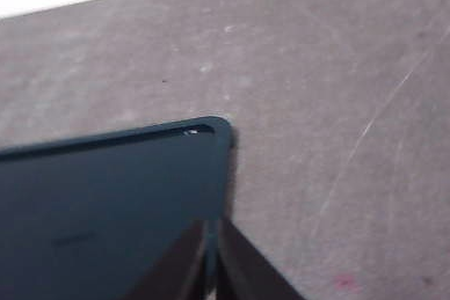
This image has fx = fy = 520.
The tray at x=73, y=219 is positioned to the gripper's left.
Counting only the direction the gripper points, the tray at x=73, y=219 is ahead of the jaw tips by 18.8 centimetres.
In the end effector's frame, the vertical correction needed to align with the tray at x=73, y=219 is 12.0 centimetres down.
